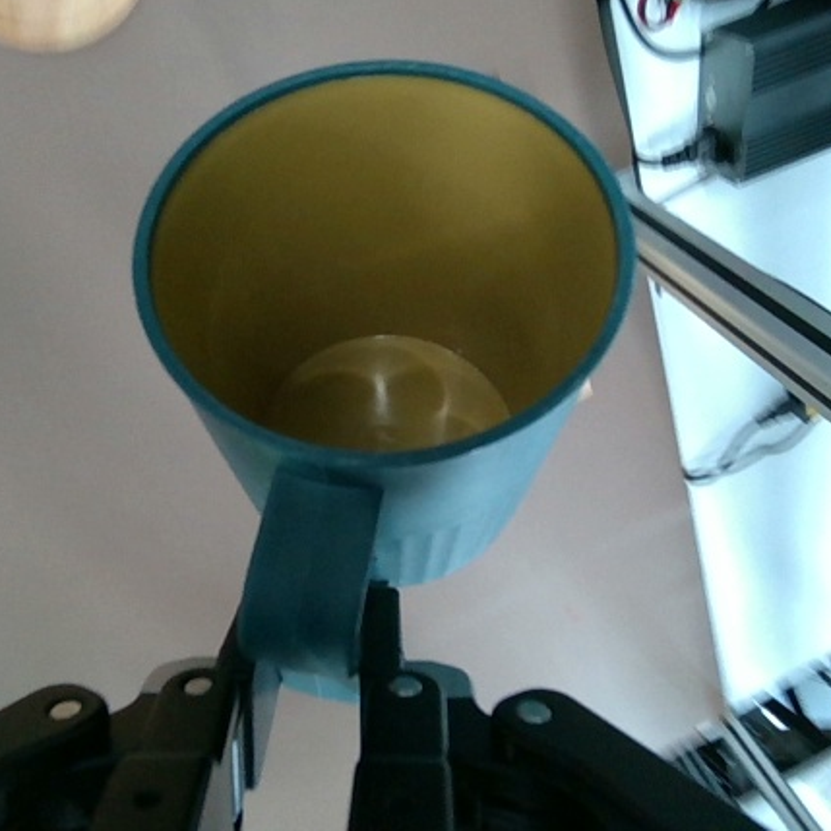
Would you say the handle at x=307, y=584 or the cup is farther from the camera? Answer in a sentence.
For the handle at x=307, y=584 versus the cup, the deeper object is the cup.

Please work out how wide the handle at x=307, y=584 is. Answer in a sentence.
A gripper closing on the handle at x=307, y=584 needs an opening of about 1.8 cm.

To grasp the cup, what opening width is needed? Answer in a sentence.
From the image, the width of the cup is estimated at 7.3 cm.

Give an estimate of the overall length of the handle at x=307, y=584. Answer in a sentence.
At full length, the handle at x=307, y=584 measures close to 2.9 cm.

